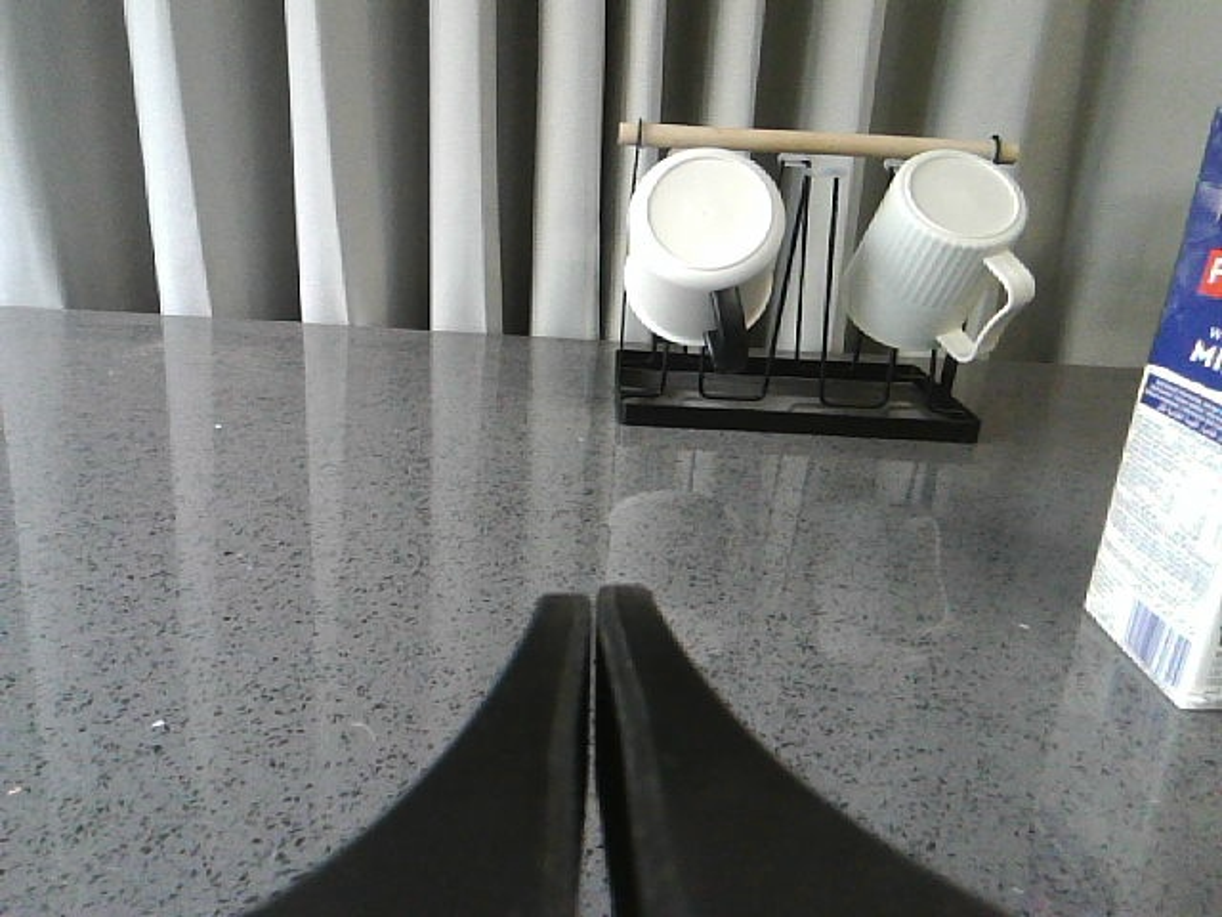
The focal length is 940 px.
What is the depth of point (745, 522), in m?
0.459
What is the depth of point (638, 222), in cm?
51.2
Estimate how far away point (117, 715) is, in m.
0.304
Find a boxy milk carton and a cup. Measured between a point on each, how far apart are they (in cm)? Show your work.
Boxy milk carton: at (1156, 583), depth ≈ 34.9 cm
Cup: at (948, 220), depth ≈ 51.4 cm
Gap across the image ≈ 16.9 cm
Depth gap = 51.4 - 34.9 = 16.5 cm
Total distance = √(gap across the image² + depth gap²) = √(16.9² + 16.5²) = 23.6 cm
